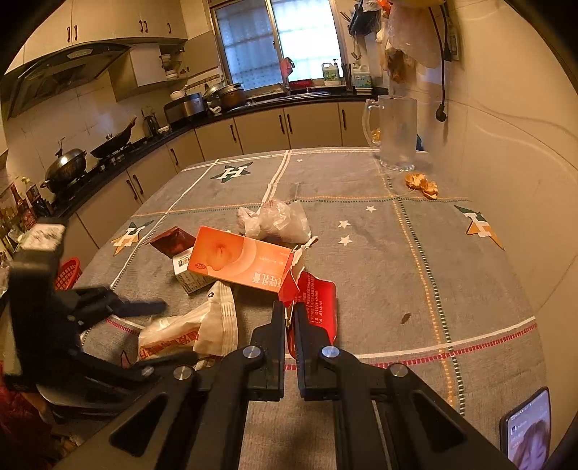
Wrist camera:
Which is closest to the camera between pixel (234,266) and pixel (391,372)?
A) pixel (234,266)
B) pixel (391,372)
B) pixel (391,372)
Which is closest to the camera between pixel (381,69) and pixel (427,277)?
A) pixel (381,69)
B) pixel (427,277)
B) pixel (427,277)
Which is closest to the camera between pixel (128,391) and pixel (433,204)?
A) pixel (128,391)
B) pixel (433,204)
A) pixel (128,391)
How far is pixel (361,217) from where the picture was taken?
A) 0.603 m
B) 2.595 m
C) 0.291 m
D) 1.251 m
C) 0.291 m
